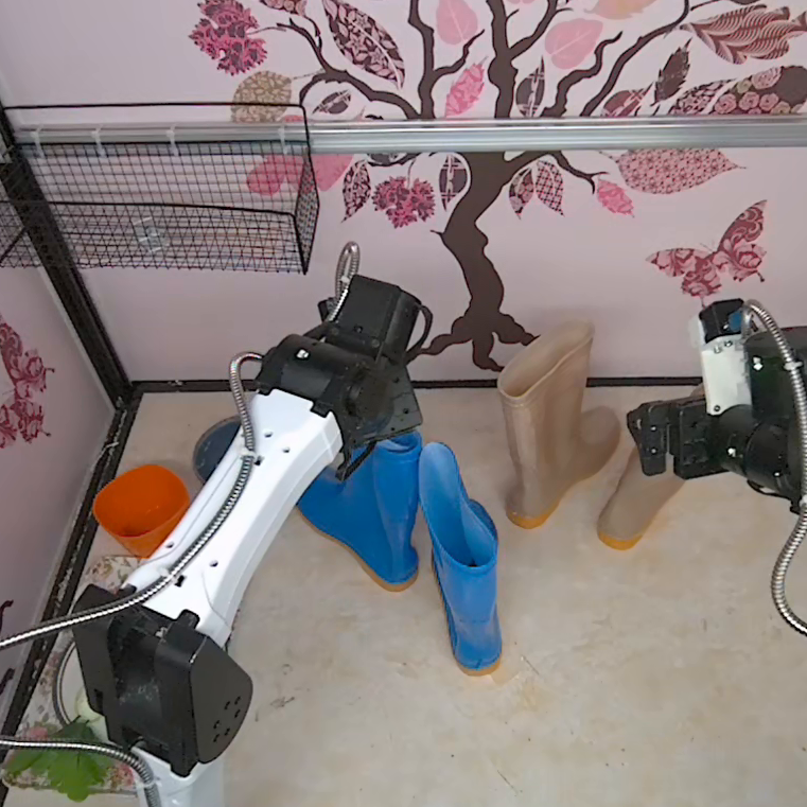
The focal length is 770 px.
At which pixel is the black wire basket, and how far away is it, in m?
(91, 185), 0.966 m
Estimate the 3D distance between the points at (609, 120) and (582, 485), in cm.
47.7
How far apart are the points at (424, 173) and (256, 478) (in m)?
0.628
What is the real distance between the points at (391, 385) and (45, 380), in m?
0.585
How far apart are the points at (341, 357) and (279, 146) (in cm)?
48.1
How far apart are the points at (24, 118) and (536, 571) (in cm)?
84.9
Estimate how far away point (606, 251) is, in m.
1.110
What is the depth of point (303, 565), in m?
1.025
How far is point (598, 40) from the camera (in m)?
0.883
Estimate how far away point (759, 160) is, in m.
1.008
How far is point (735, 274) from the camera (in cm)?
115.5
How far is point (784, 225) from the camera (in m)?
1.091
